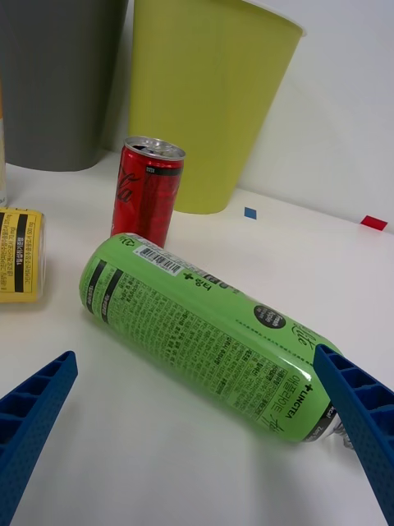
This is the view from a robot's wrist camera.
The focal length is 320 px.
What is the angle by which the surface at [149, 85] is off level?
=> 84°.
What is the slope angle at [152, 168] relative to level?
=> 85°.
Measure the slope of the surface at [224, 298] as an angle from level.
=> 6°.
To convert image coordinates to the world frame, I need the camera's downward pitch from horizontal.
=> 32°.
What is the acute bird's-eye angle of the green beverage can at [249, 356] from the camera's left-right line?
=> 29°.
